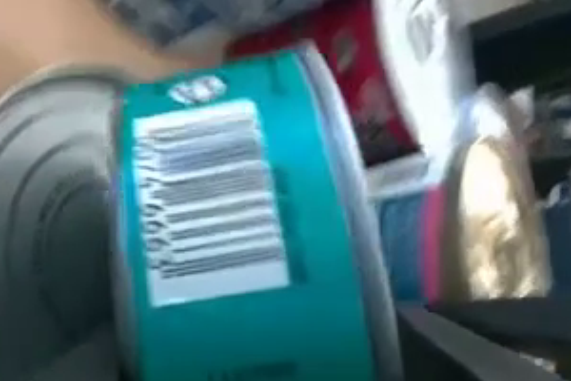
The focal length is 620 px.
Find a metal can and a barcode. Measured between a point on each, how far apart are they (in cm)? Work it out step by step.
Metal can: at (255, 309), depth ≈ 7.5 cm
Barcode: at (204, 183), depth ≈ 8.1 cm
Difference in the image plane ≈ 1.7 cm
Depth difference = 8.1 − 7.5 = 0.6 cm
Total distance = √(difference in the image plane² + depth difference²) = √(1.7² + 0.6²) = 1.8 cm
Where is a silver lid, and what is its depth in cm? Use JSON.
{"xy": [425, 44], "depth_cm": 22.7}
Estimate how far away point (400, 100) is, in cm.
20.7
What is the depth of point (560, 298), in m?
0.108
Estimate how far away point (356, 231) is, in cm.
7.8
